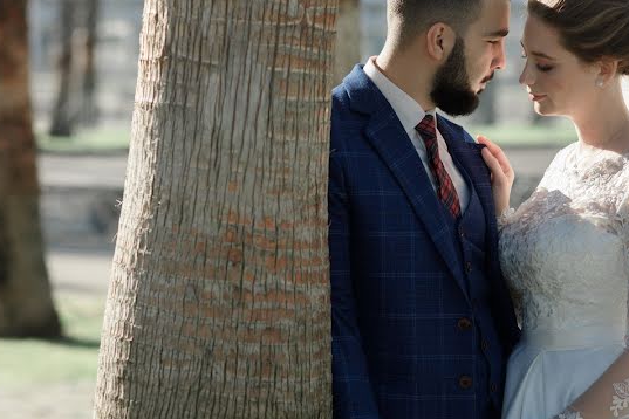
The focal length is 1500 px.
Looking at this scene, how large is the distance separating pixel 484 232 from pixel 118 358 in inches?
42.2

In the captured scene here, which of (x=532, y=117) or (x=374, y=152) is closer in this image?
(x=374, y=152)

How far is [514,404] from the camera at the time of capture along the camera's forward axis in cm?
385

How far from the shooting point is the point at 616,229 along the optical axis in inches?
153

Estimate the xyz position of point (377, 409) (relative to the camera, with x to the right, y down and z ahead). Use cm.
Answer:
(15, 49, 365)

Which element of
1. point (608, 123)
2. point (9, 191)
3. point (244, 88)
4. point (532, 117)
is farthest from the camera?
point (532, 117)

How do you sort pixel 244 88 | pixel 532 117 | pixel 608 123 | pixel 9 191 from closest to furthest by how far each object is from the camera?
1. pixel 244 88
2. pixel 608 123
3. pixel 9 191
4. pixel 532 117

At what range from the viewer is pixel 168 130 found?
331 cm

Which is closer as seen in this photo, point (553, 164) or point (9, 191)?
point (553, 164)

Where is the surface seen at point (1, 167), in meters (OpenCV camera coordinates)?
(-2.46, -0.33, 11.83)

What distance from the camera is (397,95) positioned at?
377 cm

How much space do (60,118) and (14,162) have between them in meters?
24.0

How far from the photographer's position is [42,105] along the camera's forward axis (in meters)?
46.4

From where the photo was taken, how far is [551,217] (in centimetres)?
399

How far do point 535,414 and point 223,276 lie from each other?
39.5 inches

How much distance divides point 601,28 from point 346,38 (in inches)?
149

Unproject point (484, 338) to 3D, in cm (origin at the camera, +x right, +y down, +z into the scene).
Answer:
(43, 33, 382)

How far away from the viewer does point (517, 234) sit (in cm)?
401

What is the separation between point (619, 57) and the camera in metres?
3.87

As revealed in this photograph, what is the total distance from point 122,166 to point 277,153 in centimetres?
2563

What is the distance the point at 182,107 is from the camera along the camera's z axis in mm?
3292

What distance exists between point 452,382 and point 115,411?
2.80ft
